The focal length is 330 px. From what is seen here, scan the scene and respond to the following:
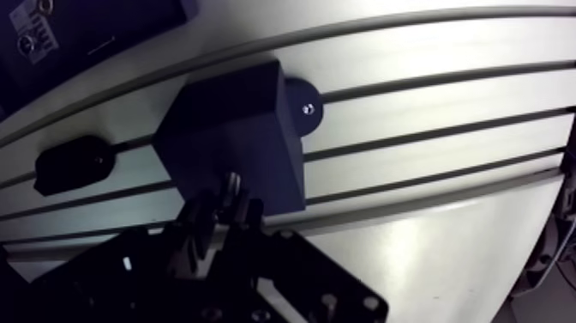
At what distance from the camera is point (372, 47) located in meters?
0.210

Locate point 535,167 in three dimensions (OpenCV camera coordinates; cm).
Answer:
(26.6, -0.3, 27.4)

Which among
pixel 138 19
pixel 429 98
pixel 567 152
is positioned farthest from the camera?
pixel 567 152

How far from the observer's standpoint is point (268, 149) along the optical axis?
177 millimetres

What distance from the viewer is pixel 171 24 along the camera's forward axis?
7.13 inches

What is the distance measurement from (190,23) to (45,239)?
374 mm

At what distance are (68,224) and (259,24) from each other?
0.327 meters

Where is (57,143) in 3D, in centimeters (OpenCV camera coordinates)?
(-22.0, -2.6, 26.1)

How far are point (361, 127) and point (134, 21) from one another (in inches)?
7.32

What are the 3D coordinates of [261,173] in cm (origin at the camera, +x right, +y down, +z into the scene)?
(-1.3, 0.2, 18.8)

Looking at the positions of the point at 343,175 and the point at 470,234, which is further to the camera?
the point at 470,234

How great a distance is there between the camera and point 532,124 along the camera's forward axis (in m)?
0.242

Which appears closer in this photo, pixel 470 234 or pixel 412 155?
pixel 412 155

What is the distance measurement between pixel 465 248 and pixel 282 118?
0.958ft

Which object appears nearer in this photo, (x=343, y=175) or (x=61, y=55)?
(x=61, y=55)

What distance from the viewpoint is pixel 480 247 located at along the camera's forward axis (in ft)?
1.100

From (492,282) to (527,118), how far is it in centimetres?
26.7

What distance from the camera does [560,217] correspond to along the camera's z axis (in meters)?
0.298

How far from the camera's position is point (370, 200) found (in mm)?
302

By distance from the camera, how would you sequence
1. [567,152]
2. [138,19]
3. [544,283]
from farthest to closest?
1. [544,283]
2. [567,152]
3. [138,19]

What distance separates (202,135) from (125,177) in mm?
159

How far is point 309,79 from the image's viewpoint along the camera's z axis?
22.7cm

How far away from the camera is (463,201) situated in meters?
0.291
